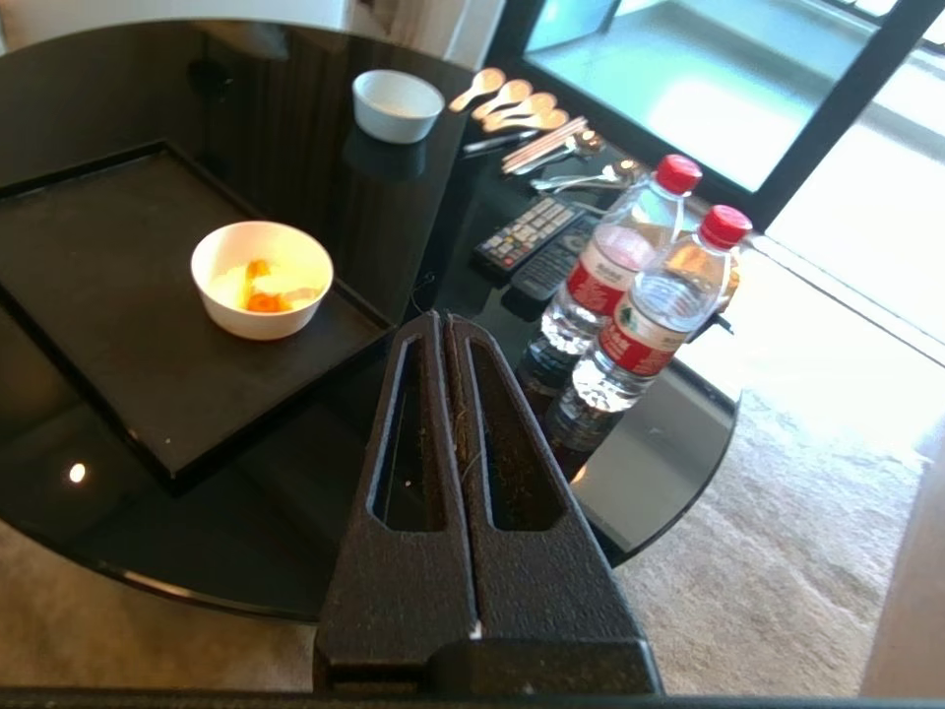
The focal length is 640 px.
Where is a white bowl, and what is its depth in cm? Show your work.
Position in the image: (244, 242)
Opposite edges: (195, 281), (332, 281)
Size in the image = 332 - 195 = 137 px
Physical size ≈ 12.1 cm
Distance = focal length × physical size / size in the image = 640 × 12.1 / 137 = 56.5 cm
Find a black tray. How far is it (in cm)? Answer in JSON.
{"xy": [73, 239], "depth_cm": 59.1}
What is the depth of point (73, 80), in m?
0.777
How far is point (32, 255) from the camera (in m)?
0.570
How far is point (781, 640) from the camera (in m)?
1.003
